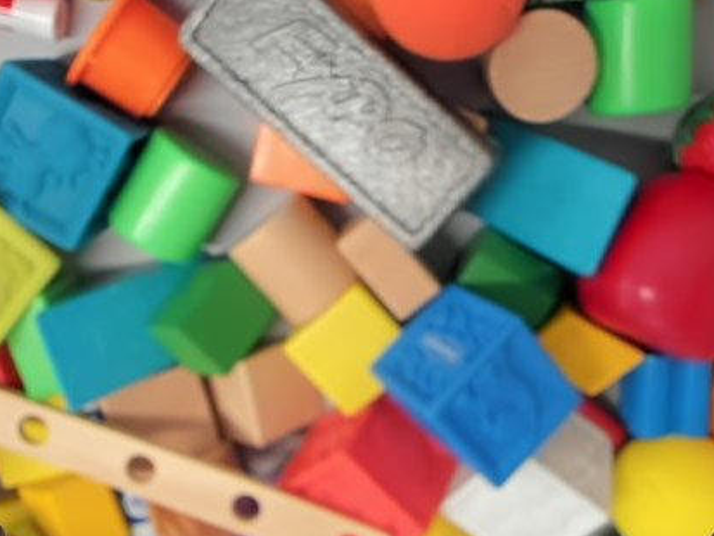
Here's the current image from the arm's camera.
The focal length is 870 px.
Give me the range from the camera to the blue cube at (474, 382). Roughly is fine.
Answer:
roughly 33 centimeters
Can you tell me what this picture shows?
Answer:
It shows a slightly blurry jumble of colorful toy blocks and other small objects, with a gray felt eraser-like block lying on top.
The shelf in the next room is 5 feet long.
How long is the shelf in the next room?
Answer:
5 feet
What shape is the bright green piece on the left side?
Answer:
It is a short cylinder.
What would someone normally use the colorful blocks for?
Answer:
Building and playing
